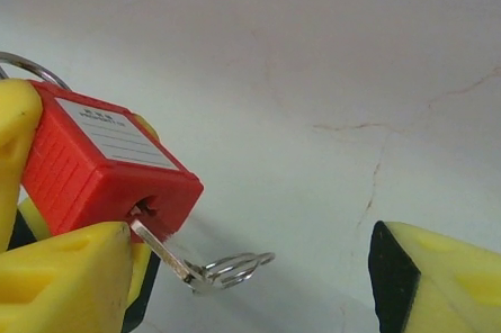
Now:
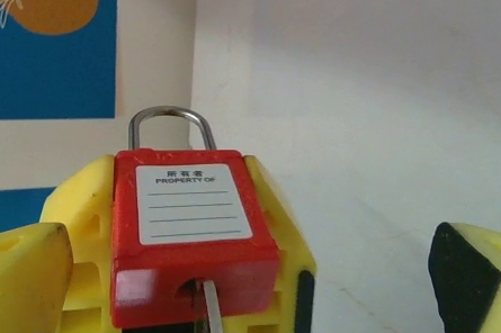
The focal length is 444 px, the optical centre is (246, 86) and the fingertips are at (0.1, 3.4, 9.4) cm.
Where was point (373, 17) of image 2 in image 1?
[172, 7]
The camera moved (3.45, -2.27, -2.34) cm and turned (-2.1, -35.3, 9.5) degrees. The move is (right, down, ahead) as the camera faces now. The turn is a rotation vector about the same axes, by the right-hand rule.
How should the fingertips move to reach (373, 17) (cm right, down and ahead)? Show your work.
Same point in image 1: (172, 7)
Lens distortion: small
Corrected for the turn = (172, 7) rotated by (2.1, 35.3, -9.5) degrees = (444, -28)
Disparity in x = 444 - 373 = 71 px
Pixels from centre = 444 - 246 = 198 px
Depth = (focal length * move right - pixels from centre * move ahead) / disparity = (444 * 3.45 - 198 * (-2.34)) / 71 = (1531.8 - (-463.32)) / 71 = 1995.12 / 71 = 28.1 cm
Right of the camera = (x - centre x) * depth / focal length = (373 - 246) * 28.1 / 444 = 8.0 cm
Down from the camera = (y - centre y) * depth / focal length = (17 - 86) * 28.1 / 444 = -4.4 cm
Offset = (right, down, depth) - fingertips = (8.0, -4.4, 28.1) - (0.1, 3.4, 9.4) = (7.9, -7.8, 18.7) cm
Between the fingers? no
